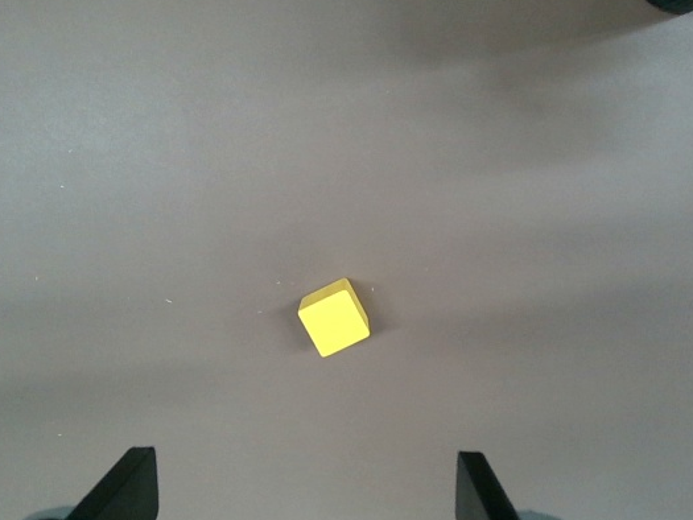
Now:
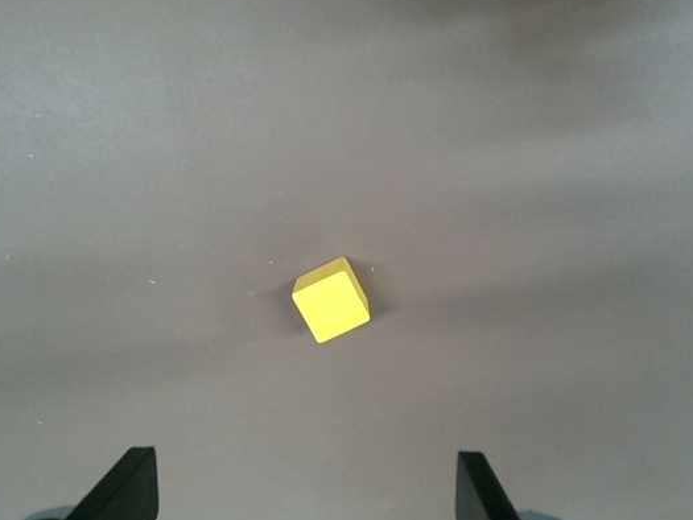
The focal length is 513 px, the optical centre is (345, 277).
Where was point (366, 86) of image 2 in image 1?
[365, 123]
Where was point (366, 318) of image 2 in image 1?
[366, 334]
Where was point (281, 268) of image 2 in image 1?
[288, 288]
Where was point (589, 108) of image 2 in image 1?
[568, 142]
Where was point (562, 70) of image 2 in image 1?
[543, 108]
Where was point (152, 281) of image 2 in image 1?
[169, 301]
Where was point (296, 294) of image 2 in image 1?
[301, 312]
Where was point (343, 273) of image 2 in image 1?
[345, 292]
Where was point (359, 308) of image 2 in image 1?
[360, 324]
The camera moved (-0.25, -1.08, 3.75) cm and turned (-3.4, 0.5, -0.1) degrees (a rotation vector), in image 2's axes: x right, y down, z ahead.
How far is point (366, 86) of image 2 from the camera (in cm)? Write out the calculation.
In image 1: (365, 123)
Lens distortion: small
Corrected for the turn = (365, 123) rotated by (3.4, -0.5, 0.1) degrees = (361, 89)
Parallax in x = 361 - 366 = -5 px, too small to triangulate
Estimated depth ≈ 41.6 cm
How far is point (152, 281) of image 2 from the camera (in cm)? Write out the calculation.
In image 1: (169, 301)
Lens distortion: small
Corrected for the turn = (169, 301) rotated by (3.4, -0.5, 0.1) degrees = (164, 270)
Parallax in x = 164 - 152 = 12 px
Pixels from centre = 164 - 345 = -181 px
Depth = (focal length · move right - pixels from centre · move ahead) / parallax = (513 · (-0.25) - (-181) · 3.75) / 12 = (-128.25 - (-678.75)) / 12 = 550.5 / 12 = 45.9 cm
